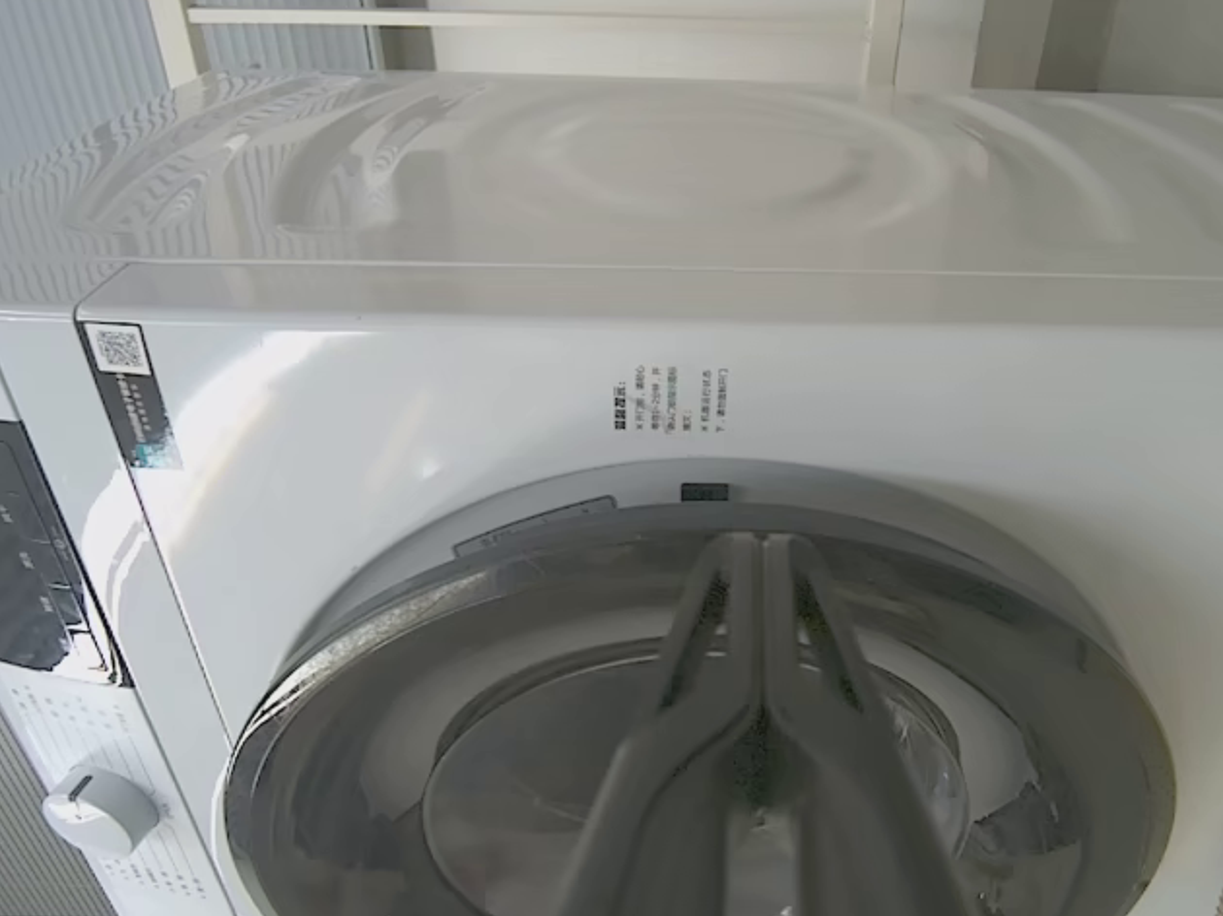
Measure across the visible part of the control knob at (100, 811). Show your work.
True span ≈ 5.2 cm
Endpoints: (65, 779), (138, 845)
Apparent span = √((138 − 65)² + (845 − 779)²) = 98 px
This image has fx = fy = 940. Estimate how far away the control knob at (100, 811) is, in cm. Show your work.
Depth = focal length × true span / apparent span = 940 × 5.2 / 98 = 49.9 cm
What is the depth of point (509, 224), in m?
0.414
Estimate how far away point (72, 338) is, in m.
0.349
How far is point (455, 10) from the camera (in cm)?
101.2
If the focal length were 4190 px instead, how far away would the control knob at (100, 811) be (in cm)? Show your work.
Depth = focal length × true span / apparent span = 4190 × 5.2 / 98 = 222.3 cm
